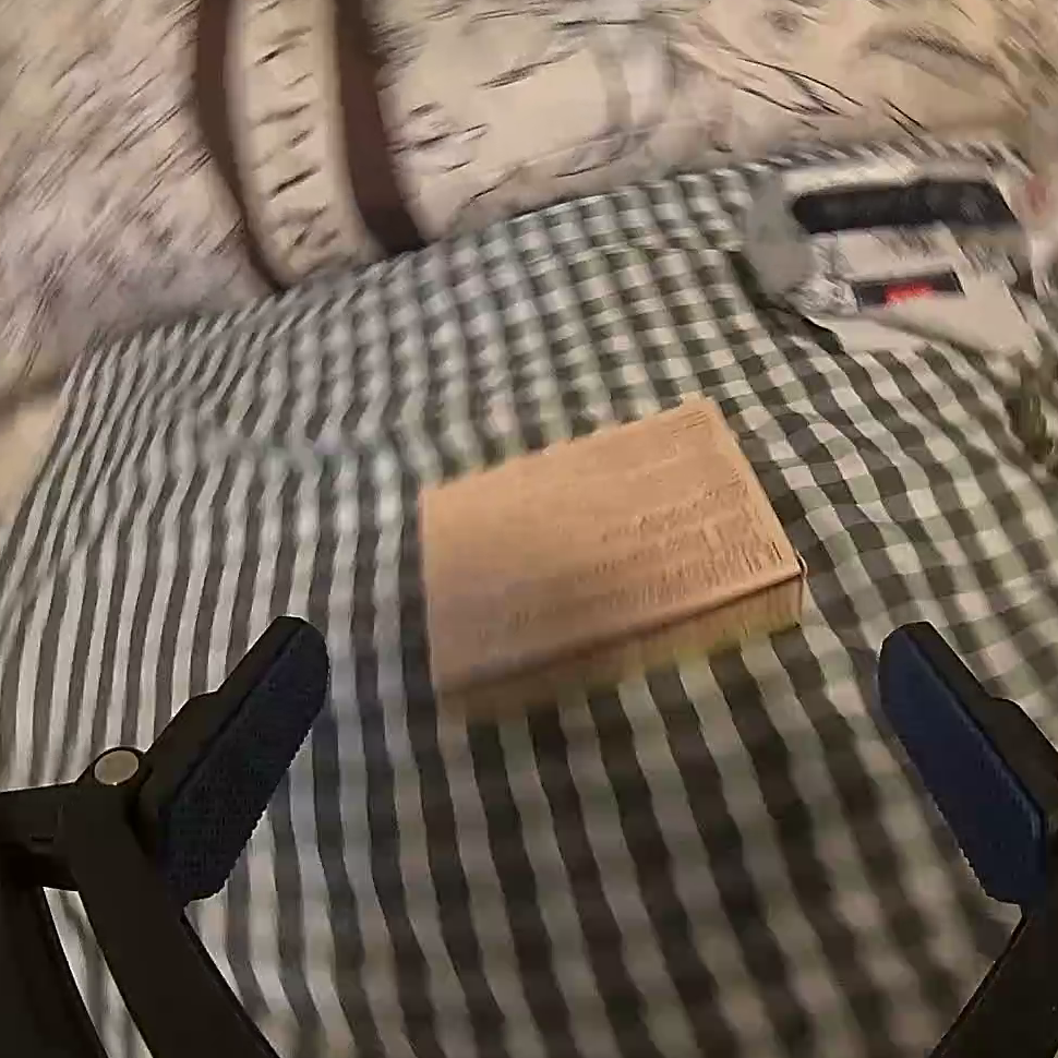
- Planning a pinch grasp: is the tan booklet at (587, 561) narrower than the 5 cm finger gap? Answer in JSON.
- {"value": false}
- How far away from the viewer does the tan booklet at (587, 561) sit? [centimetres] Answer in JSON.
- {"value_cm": 18.5}
